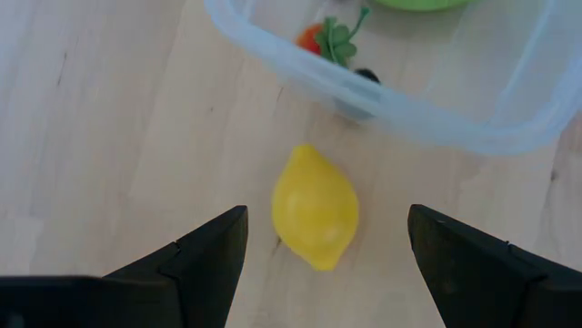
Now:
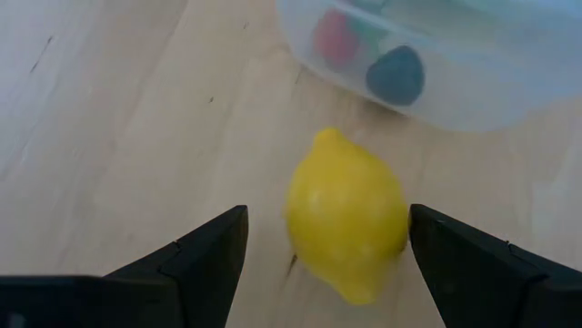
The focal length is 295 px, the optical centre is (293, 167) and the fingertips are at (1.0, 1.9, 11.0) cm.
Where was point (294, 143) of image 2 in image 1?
[279, 147]
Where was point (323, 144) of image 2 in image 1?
[297, 162]
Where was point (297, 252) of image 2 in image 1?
[281, 237]
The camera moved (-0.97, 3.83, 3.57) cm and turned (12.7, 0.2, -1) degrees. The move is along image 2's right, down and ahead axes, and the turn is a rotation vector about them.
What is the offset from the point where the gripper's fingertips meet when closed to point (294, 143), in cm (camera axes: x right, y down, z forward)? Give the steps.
Match in image 1: (279, 147)
Lens distortion: small
Without the rotation = (279, 147) rotated by (-12.7, -0.2, 1) degrees = (278, 213)
Parallax in y = 213 - 143 = 70 px
Pixels from centre = 213 - 167 = 46 px
Depth = (focal length * move down - pixels from centre * move ahead) / parallax = (295 * 3.83 - 46 * 3.57) / 70 = (1129.85 - 164.22) / 70 = 965.63 / 70 = 13.8 cm
Right of the camera = (x - centre x) * depth / focal length = (294 - 293) * 13.8 / 295 = 0.0 cm
Down from the camera = (y - centre y) * depth / focal length = (143 - 167) * 13.8 / 295 = -1.1 cm
Offset = (right, down, depth) - fingertips = (0.0, -1.1, 13.8) - (1.0, 1.9, 11.0) = (-1.0, -3.0, 2.8) cm
Would closing now pinch that exact spot? no
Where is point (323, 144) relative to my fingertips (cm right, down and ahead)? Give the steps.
Match in image 1: (297, 162)
Lens distortion: small
Without the rotation = (297, 162) rotated by (-12.7, -0.2, 1) degrees = (296, 228)
Parallax in y = 228 - 144 = 84 px
Pixels from centre = 228 - 167 = 61 px
Depth = (focal length * move down - pixels from centre * move ahead) / parallax = (295 * 3.83 - 61 * 3.57) / 84 = (1129.85 - 217.77) / 84 = 912.08 / 84 = 10.9 cm
Right of the camera = (x - centre x) * depth / focal length = (323 - 293) * 10.9 / 295 = 1.1 cm
Down from the camera = (y - centre y) * depth / focal length = (144 - 167) * 10.9 / 295 = -0.8 cm
Offset = (right, down, depth) - fingertips = (1.1, -0.8, 10.9) - (1.0, 1.9, 11.0) = (0.1, -2.7, -0.1) cm
Would closing now pinch that exact spot? no
